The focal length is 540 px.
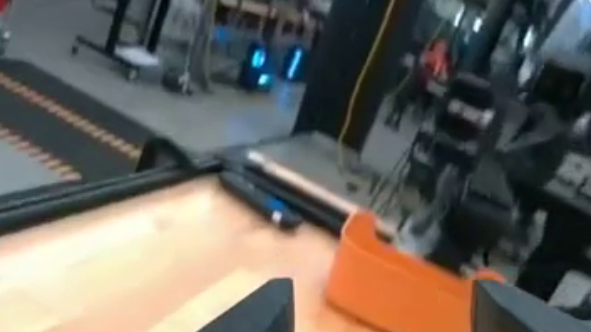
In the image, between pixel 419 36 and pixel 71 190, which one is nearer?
pixel 71 190

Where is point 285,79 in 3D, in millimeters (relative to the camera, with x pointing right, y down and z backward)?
(-76, -746, -4855)

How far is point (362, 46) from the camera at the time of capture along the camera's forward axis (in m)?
4.135

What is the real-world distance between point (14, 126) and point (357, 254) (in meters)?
2.597

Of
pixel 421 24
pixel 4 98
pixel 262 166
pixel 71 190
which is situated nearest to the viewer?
pixel 71 190

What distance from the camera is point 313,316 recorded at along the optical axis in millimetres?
571

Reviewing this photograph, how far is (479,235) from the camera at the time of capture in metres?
0.702

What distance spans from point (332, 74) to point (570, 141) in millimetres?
3813

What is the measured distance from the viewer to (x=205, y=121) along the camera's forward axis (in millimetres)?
3953

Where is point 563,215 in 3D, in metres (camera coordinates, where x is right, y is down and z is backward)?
(0.536, 0.098, -1.042)

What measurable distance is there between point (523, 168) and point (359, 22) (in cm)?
377.4

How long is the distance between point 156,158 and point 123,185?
12.5 cm

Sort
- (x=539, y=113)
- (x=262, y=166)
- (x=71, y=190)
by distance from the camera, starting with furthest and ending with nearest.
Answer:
(x=262, y=166) → (x=71, y=190) → (x=539, y=113)

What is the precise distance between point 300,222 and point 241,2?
13.401ft

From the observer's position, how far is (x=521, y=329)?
3.06 inches

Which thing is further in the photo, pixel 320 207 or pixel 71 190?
pixel 320 207

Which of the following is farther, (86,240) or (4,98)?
(4,98)

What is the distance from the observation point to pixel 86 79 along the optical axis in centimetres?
382.1

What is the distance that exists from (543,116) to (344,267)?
25.2 centimetres

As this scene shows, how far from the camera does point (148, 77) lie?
445.8 cm

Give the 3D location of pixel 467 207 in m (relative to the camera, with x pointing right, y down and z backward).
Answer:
(0.227, 0.054, -0.697)

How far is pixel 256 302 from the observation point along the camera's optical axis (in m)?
0.092

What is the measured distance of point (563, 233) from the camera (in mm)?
1052
